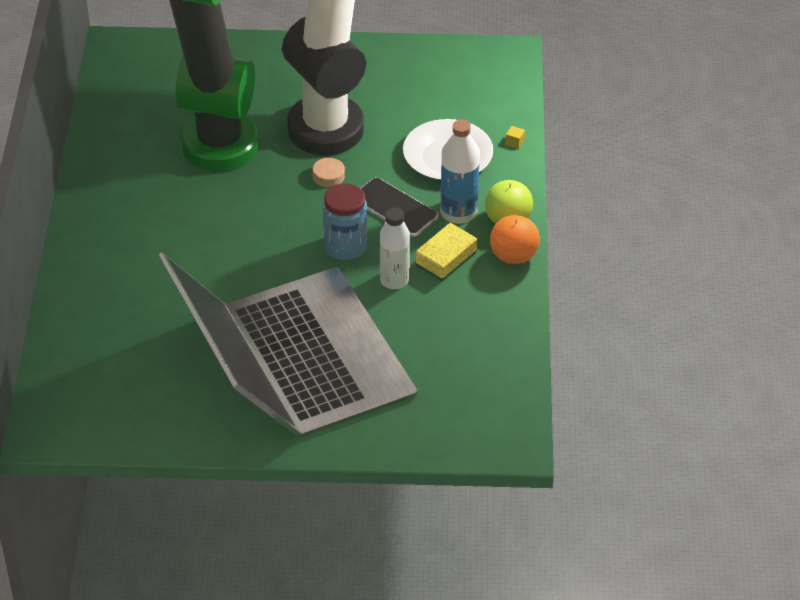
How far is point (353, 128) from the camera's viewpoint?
3.749 metres

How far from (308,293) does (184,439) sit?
35.6 cm

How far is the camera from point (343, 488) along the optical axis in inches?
161.84

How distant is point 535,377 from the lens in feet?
11.126

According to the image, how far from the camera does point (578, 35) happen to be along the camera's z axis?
506.8 centimetres

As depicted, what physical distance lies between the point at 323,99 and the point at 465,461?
0.766 meters

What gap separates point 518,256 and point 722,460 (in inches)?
34.08

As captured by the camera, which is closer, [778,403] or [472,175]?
[472,175]

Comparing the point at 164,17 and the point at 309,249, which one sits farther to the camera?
the point at 164,17

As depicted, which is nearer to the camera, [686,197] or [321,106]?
[321,106]

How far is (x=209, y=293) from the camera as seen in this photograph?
3.428 meters

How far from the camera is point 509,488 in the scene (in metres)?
4.113

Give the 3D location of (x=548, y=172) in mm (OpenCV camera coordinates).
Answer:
(331, -285, 4736)

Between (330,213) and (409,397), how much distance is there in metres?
0.356

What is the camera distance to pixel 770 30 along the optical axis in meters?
5.085

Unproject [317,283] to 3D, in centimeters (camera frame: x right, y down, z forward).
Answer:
(-13.7, -2.7, 351.7)

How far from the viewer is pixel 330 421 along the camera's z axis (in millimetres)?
3310
